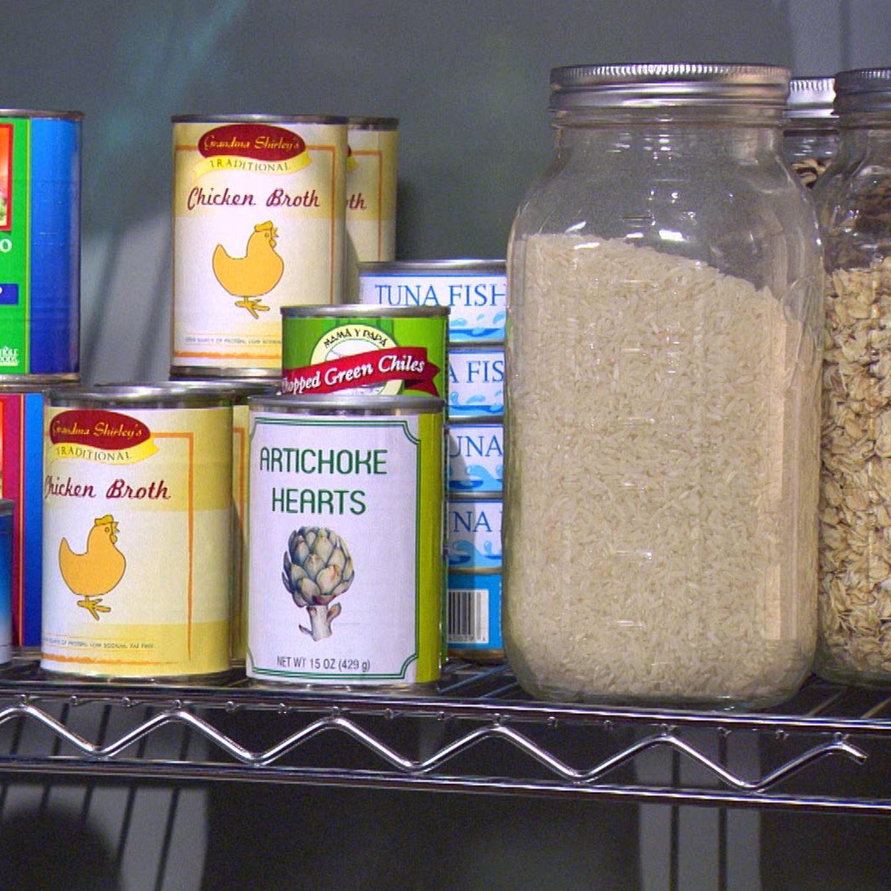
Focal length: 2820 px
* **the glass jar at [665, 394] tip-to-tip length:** 9.5 inches
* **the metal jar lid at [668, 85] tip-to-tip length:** 3.5 inches
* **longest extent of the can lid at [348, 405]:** 2.9 inches
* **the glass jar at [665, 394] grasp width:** 4.6 inches
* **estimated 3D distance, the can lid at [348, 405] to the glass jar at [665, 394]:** 4.7 inches
